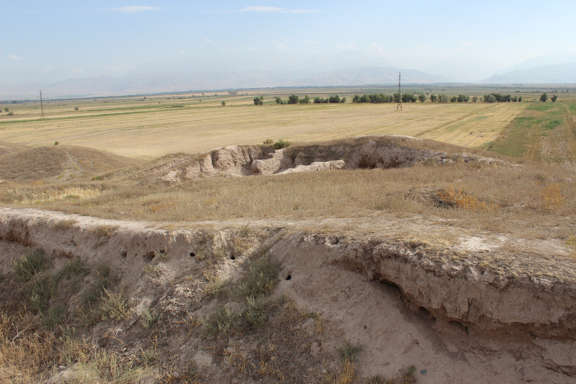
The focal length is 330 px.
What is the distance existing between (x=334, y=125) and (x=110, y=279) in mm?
49219

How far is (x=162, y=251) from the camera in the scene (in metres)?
8.95

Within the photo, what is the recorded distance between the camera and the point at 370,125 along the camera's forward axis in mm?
52625

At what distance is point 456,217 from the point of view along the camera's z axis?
863cm

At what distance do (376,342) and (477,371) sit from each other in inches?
67.8

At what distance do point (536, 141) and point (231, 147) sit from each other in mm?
32511

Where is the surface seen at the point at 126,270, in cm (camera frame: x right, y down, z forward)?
(-437, 212, 903)

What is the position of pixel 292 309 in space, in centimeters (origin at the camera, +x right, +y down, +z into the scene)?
(10, 252, 718)

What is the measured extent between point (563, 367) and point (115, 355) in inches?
338

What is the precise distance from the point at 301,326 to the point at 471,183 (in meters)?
8.66

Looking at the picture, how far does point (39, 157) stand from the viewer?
98.9ft

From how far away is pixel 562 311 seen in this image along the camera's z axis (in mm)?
5480

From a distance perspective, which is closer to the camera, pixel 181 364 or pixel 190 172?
pixel 181 364

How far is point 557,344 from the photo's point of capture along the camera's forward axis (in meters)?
5.64

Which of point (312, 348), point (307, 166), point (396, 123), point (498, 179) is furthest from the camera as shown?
point (396, 123)

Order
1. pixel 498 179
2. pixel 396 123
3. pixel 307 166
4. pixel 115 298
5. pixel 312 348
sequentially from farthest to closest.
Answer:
1. pixel 396 123
2. pixel 307 166
3. pixel 498 179
4. pixel 115 298
5. pixel 312 348

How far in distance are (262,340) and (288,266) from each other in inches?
68.5

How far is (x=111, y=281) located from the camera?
8.87 meters

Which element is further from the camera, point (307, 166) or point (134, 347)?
point (307, 166)

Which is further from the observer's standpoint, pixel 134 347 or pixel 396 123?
pixel 396 123

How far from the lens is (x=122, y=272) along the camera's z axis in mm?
9047

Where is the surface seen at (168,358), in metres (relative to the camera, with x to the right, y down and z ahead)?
(-2.56, 3.57, 7.15)

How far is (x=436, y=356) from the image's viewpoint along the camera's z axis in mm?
6117
